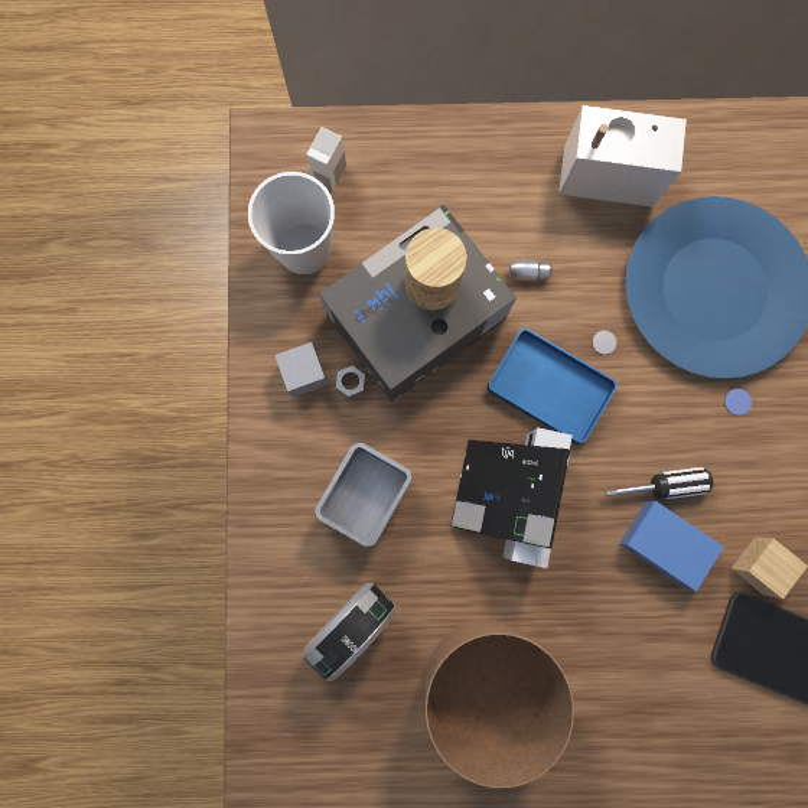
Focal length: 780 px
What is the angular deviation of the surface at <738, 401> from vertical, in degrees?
90

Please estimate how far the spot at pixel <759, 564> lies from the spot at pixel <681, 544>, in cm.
7

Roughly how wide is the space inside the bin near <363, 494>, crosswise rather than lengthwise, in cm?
5

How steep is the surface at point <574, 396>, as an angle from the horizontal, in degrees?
0

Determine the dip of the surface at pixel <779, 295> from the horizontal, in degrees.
22

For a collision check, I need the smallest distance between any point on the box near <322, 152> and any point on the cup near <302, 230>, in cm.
3

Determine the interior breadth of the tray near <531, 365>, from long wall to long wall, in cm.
6

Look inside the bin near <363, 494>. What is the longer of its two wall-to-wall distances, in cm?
7

